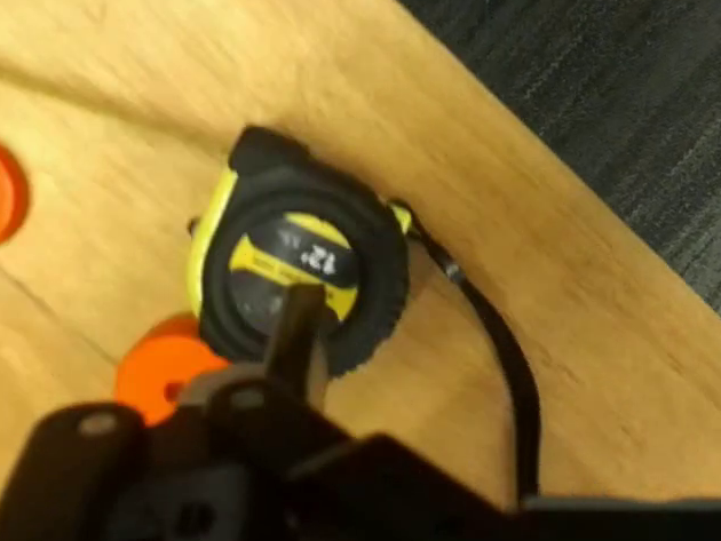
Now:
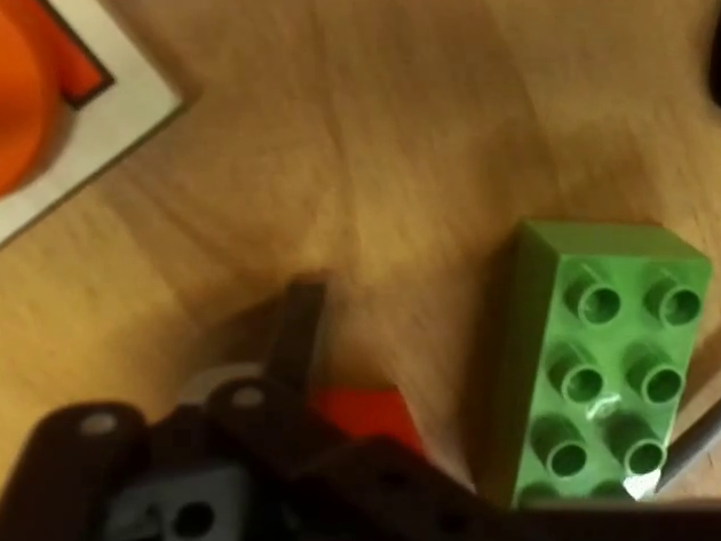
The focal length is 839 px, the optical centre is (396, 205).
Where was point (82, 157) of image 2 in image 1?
out of view
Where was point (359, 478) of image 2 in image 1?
on the gripper
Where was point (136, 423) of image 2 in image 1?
on the gripper
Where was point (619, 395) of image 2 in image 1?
out of view
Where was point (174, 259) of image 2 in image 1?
out of view
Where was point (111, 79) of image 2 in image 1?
out of view
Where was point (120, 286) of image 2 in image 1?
out of view
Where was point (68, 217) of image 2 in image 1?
out of view
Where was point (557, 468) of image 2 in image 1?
out of view
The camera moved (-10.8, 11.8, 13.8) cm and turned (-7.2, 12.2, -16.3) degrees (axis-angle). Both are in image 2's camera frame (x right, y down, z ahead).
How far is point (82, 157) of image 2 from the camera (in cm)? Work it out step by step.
Match in image 1: out of view, so can't triangulate
Estimated depth ≈ 13.2 cm
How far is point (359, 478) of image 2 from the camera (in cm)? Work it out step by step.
Match in image 1: it moves with the camera, so can't triangulate
Estimated depth ≈ 9.1 cm
